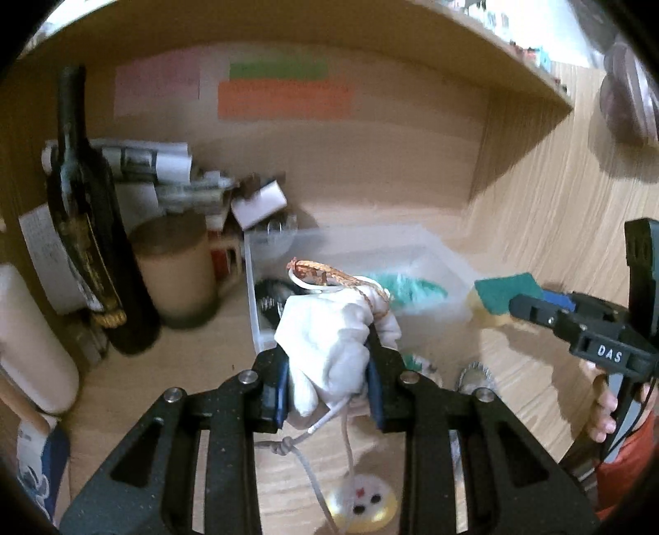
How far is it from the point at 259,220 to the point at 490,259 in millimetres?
451

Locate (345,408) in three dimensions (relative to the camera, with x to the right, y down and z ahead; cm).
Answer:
(0.6, 5.4, 8.6)

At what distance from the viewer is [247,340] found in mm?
256

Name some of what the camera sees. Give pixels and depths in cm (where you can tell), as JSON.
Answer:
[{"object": "white pouch", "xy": [329, 337], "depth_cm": 9.5}, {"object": "tan mug", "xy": [175, 271], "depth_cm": 21.0}, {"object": "dark bottle", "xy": [88, 230]}]

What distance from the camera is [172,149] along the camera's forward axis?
0.200 m

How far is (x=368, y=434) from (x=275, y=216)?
301 millimetres

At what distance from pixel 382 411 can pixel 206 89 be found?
408 mm

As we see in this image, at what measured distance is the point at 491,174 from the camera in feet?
1.433

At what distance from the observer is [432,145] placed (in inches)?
16.72

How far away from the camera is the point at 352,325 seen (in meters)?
0.098

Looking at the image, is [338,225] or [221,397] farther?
[338,225]

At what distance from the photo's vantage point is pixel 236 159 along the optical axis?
13.58 inches

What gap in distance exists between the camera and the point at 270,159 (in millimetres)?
362

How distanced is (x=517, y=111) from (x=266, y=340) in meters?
0.568

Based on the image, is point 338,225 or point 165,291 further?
point 338,225

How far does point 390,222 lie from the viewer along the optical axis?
496 mm

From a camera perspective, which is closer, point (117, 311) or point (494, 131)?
point (117, 311)

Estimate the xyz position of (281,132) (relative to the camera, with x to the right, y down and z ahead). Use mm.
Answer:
(-73, -205, 343)
